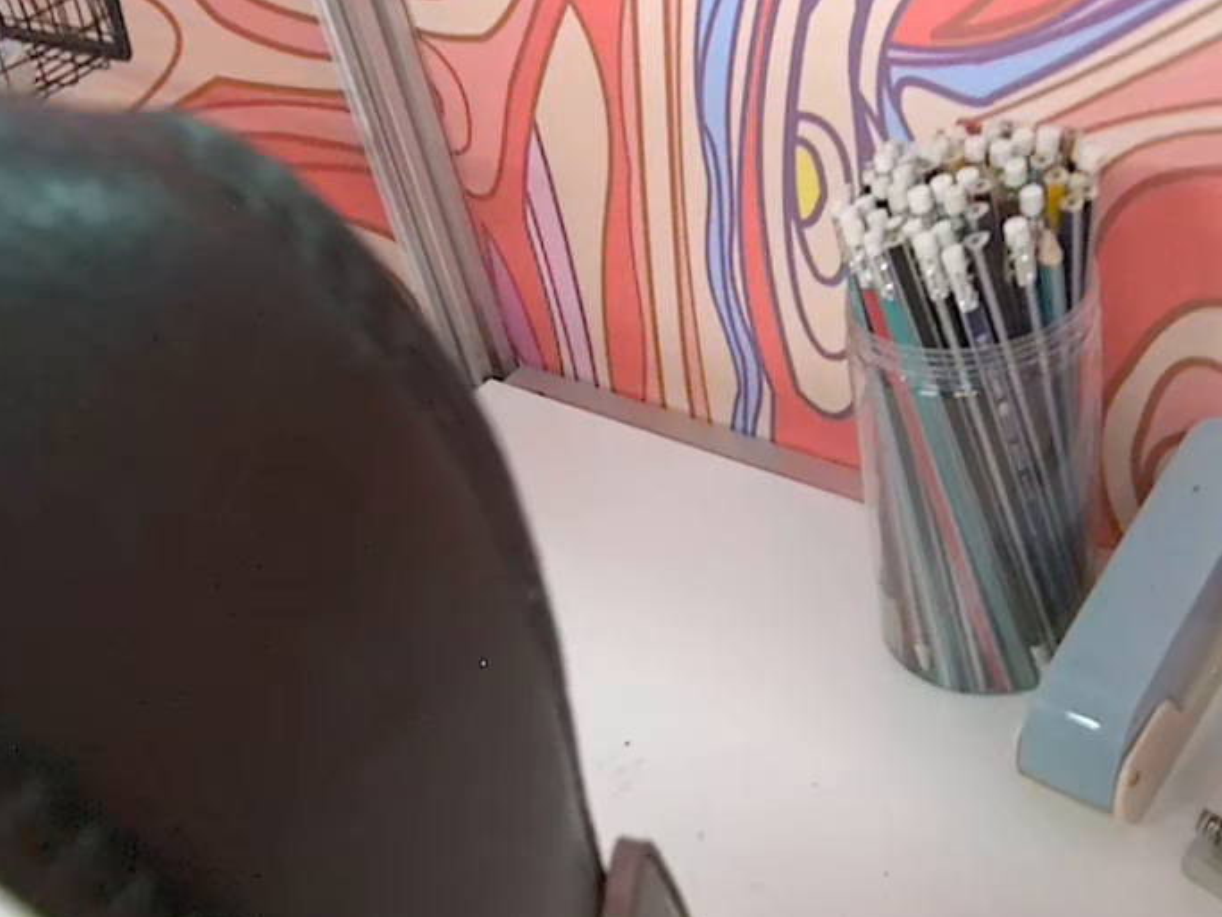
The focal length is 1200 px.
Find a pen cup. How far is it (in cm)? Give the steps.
Location: (978, 426)
Edge pixels: (866, 508), (1089, 490)
Size in the image = sqrt((1089 - 866)**2 + (508 - 490)**2) = 224 px
True size ~ 8.0 cm
Depth = focal length * true size / size in the image = 1200 * 8.0 / 224 = 42.9 cm
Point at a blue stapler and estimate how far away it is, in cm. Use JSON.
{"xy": [1192, 574], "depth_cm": 42.5}
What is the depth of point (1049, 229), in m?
0.38
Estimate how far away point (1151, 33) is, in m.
0.42
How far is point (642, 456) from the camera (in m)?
0.66
